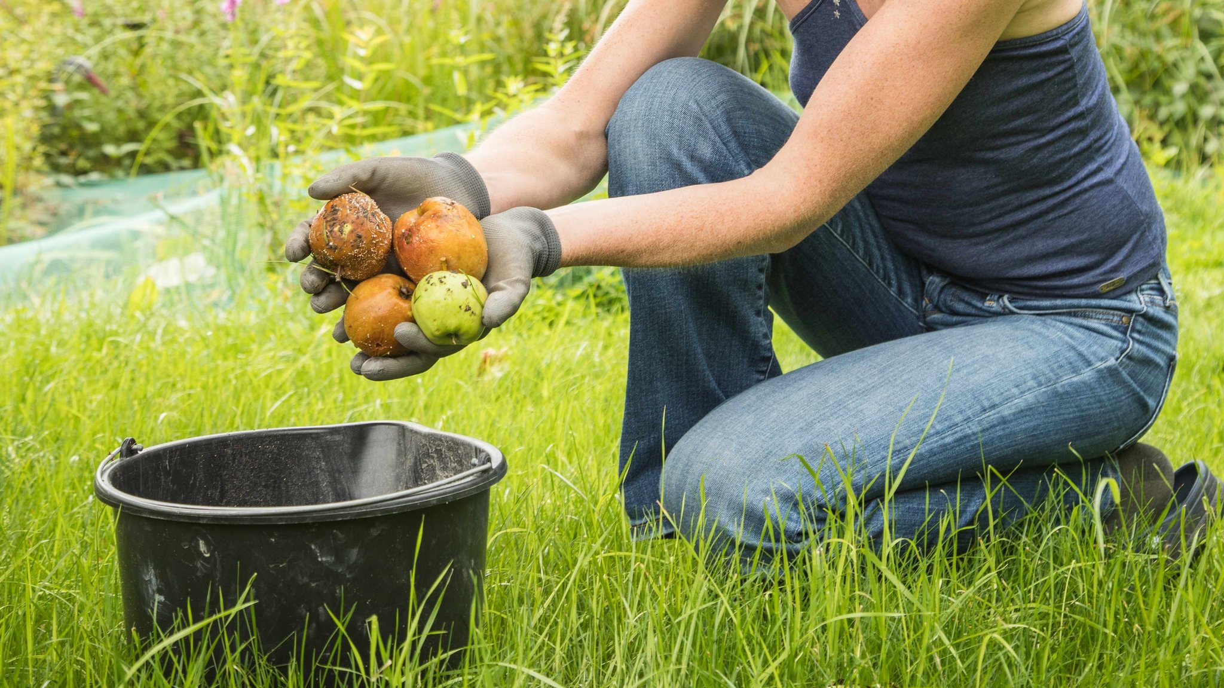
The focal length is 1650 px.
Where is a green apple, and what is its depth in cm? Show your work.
Position in the image: (449, 308)
Opposite edges: (428, 274), (471, 342)
Apparent span = √((471 − 428)² + (342 − 274)²) = 80 px
True span ≈ 6.0 cm
Depth = focal length × true span ÷ apparent span = 1650 × 6.0 ÷ 80 = 123.8 cm
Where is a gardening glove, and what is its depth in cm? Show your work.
Position in the image: (502, 281)
Opposite edges: (370, 378), (551, 224)
Apparent span = √((551 − 370)² + (378 − 224)²) = 238 px
True span ≈ 18.7 cm
Depth = focal length × true span ÷ apparent span = 1650 × 18.7 ÷ 238 = 129.6 cm
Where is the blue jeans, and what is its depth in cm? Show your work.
Position in the image: (867, 361)
Opposite edges: (627, 273), (1111, 464)
Apparent span = √((1111 − 627)² + (464 − 273)²) = 520 px
True span ≈ 45.7 cm
Depth = focal length × true span ÷ apparent span = 1650 × 45.7 ÷ 520 = 145.0 cm
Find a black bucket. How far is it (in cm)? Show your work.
Position in the image: (308, 532)
Opposite edges: (116, 529), (487, 537)
Apparent span = √((487 − 116)² + (537 − 529)²) = 371 px
True span ≈ 26.9 cm
Depth = focal length × true span ÷ apparent span = 1650 × 26.9 ÷ 371 = 119.6 cm
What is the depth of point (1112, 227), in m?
1.432
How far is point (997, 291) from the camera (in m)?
1.504
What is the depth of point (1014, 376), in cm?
138.8
